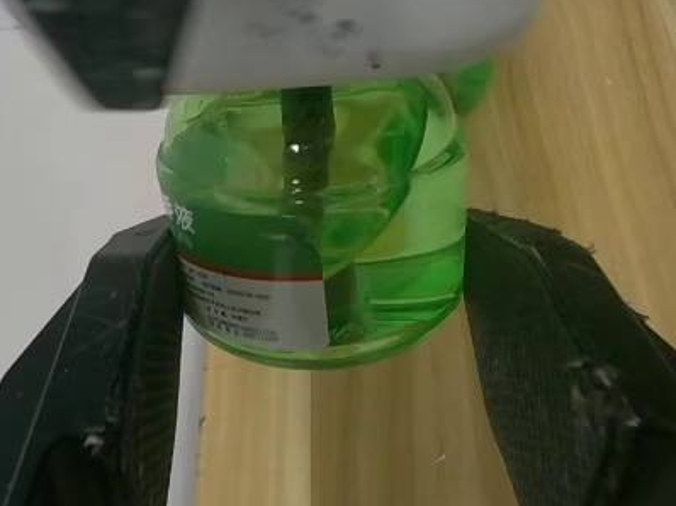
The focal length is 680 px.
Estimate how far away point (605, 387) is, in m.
0.06
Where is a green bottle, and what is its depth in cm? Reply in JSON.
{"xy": [315, 199], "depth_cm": 7.6}
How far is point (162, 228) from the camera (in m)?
0.09
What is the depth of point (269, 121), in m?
0.08
